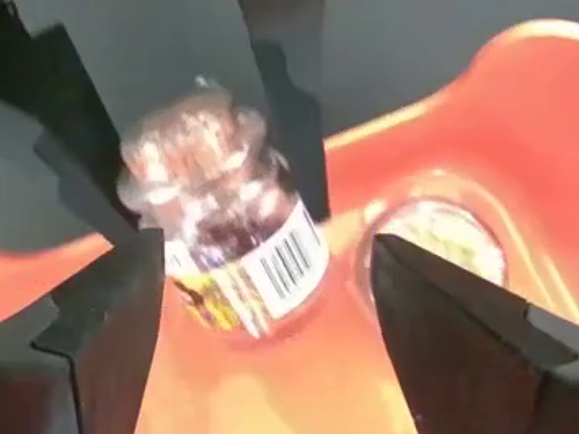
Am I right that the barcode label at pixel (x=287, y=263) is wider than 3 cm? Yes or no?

no

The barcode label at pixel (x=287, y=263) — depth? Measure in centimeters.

Its depth is about 12.0 cm.

